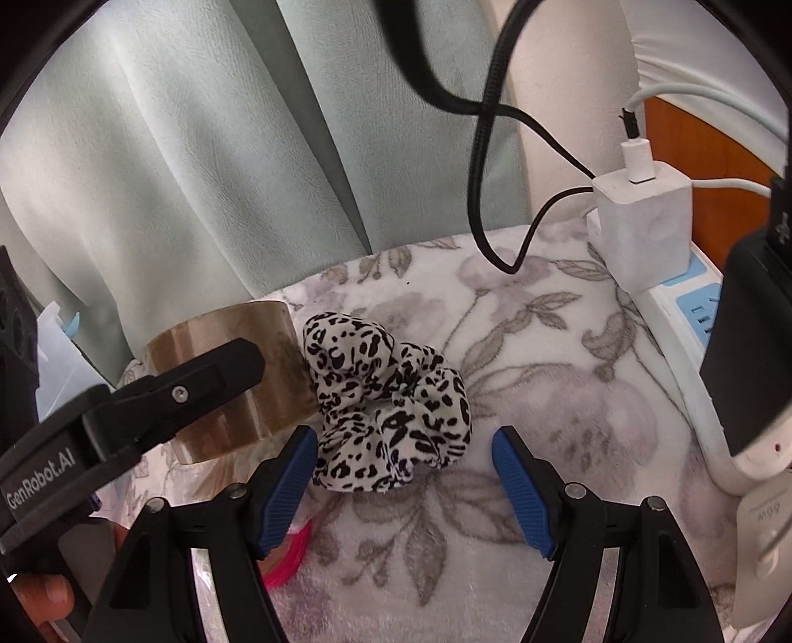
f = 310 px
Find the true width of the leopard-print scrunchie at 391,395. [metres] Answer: 0.062 metres
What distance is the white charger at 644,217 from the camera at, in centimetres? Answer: Approximately 8.1 centimetres.
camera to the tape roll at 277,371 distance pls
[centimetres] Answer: 11.4 centimetres.
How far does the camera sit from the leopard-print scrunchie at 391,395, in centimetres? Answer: Roughly 12.7 centimetres from the viewpoint.
